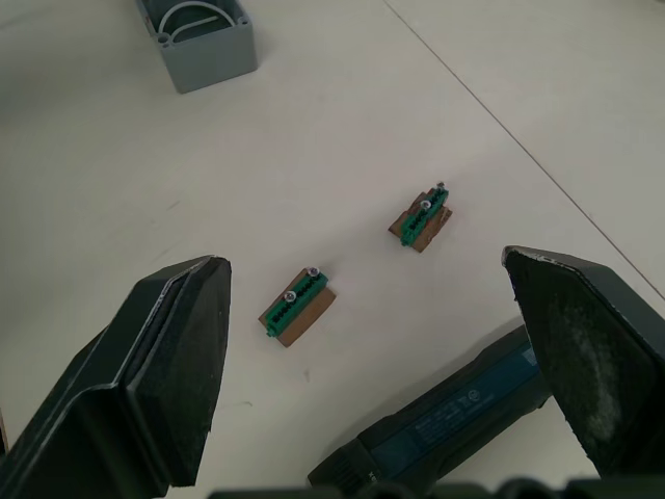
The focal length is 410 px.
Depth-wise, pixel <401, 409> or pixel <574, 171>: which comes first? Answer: Pixel <401, 409>
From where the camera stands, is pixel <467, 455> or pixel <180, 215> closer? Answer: Pixel <467, 455>
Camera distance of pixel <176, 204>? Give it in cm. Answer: 28.6 centimeters
